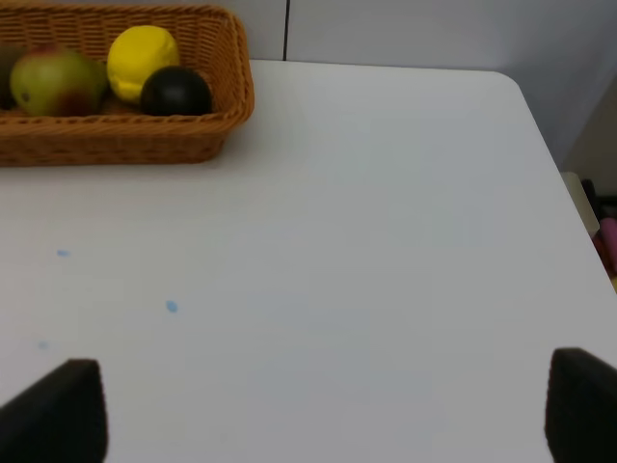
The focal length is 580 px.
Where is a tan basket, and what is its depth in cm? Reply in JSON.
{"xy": [120, 135], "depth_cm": 47.8}
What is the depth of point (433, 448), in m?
0.386
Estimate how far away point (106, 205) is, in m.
0.508
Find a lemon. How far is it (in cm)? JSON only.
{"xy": [145, 48], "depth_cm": 53.6}
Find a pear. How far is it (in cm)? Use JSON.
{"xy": [59, 82], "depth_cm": 49.7}
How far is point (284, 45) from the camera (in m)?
0.673
